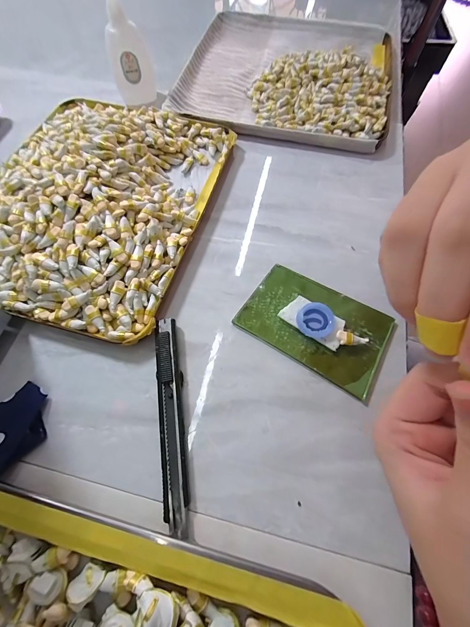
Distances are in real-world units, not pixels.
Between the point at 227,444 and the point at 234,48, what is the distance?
471 mm

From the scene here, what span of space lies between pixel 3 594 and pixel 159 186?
0.285 meters

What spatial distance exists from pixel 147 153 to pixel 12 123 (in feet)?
0.613

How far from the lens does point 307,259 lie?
0.764 ft

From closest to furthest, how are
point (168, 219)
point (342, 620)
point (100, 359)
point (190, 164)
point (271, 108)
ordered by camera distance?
point (342, 620), point (100, 359), point (168, 219), point (190, 164), point (271, 108)

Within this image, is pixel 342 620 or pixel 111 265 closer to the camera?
pixel 342 620

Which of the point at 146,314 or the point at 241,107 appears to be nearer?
the point at 146,314

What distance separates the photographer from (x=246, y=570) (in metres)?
0.134

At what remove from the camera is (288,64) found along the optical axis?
313mm

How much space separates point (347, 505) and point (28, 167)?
35.1 centimetres

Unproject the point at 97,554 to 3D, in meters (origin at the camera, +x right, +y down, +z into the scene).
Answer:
(-0.070, 0.122, 0.138)

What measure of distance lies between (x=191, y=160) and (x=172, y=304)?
0.154 metres

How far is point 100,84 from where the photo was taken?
0.334 meters

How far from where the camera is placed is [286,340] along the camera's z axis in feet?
0.650

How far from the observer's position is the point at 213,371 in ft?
0.637

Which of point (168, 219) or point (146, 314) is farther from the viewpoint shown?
point (168, 219)

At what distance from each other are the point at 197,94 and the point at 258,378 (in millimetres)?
337

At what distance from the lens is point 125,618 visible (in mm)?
131

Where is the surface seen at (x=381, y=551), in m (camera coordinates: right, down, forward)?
(0.083, 0.135, 0.154)

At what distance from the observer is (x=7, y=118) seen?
0.307m

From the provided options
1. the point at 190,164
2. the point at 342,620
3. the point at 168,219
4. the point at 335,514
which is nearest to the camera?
the point at 342,620

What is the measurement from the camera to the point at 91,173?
0.724 feet

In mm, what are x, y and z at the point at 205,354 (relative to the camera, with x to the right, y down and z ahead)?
(-22, 30, 199)
